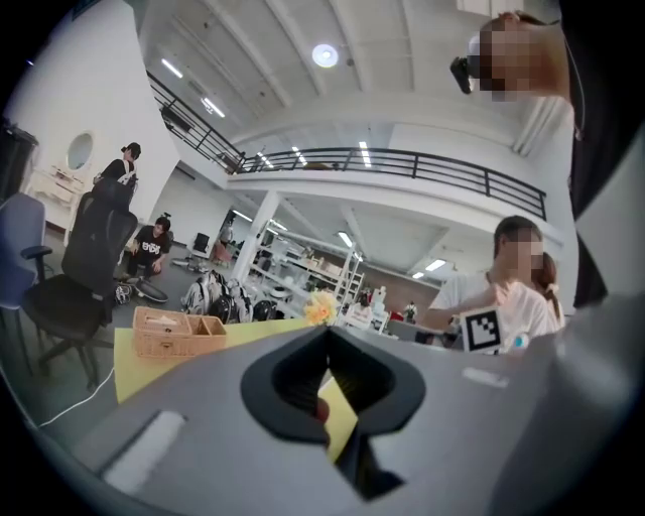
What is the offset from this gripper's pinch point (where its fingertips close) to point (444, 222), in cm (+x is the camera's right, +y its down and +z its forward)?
(175.4, -50.9, 175.6)

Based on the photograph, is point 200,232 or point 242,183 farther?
point 200,232

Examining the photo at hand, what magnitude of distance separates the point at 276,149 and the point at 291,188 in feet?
17.60

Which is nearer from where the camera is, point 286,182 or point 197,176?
point 286,182

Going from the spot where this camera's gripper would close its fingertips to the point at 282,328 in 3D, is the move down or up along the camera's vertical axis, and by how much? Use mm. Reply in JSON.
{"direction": "down", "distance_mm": 431}

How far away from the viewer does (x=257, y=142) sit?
595.3cm

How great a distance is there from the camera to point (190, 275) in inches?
108.63

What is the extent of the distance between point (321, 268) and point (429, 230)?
261.4 centimetres

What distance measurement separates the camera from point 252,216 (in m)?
6.19

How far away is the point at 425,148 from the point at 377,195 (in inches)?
72.49

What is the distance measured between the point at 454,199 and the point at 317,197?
223.0 centimetres

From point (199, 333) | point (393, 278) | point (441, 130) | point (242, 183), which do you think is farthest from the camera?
point (393, 278)

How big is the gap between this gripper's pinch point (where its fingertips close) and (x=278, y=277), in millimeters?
2798

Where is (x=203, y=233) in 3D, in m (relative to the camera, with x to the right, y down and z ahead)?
(-4.664, -0.769, 4.920)

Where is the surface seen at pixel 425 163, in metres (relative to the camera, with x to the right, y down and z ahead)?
(1.881, -1.667, 2.281)

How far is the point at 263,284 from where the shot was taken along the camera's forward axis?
3.43 m

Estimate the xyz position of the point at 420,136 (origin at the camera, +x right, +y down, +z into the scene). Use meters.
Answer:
(2.164, -2.633, 2.580)

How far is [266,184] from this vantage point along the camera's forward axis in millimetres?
3318

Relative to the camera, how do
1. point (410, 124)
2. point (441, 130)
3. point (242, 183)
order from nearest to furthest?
point (441, 130)
point (410, 124)
point (242, 183)

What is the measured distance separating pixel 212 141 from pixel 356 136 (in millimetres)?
5223

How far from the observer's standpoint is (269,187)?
323.6 centimetres

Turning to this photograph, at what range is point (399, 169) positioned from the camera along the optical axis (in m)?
2.50

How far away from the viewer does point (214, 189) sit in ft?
15.54

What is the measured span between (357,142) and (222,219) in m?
6.25

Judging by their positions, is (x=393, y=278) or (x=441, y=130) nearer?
(x=441, y=130)

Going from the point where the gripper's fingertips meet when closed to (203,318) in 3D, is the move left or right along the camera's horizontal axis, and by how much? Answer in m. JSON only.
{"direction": "left", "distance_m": 0.483}

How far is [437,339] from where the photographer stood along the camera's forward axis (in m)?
0.18
